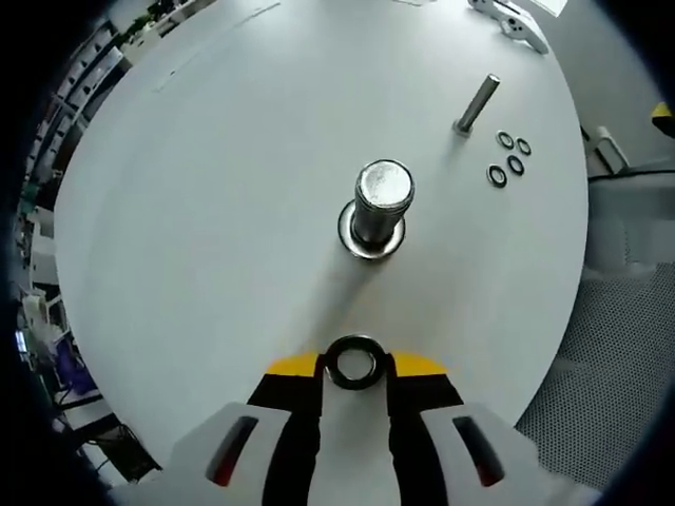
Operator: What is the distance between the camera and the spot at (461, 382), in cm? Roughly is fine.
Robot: 12 centimetres or so.
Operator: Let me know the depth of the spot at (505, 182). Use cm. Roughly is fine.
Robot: The spot at (505, 182) sits about 13 centimetres away.
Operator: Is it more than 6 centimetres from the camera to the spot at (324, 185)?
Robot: Yes.
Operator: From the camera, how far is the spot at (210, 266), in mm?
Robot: Approximately 131 millimetres.
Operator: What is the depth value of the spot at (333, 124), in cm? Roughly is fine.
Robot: The camera is 14 centimetres from the spot at (333, 124).
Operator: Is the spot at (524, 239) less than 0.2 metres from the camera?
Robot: Yes.
